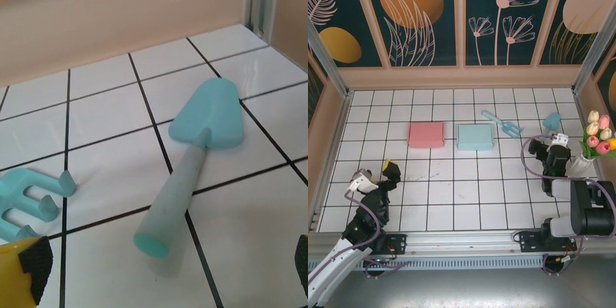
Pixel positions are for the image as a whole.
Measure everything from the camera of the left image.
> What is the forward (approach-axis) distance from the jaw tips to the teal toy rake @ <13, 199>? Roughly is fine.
Around 12 centimetres forward.
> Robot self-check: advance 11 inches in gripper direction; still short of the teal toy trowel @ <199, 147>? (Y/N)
N
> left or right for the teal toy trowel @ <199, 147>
Right for the teal toy trowel @ <199, 147>.
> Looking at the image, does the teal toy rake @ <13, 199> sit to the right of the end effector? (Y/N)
N
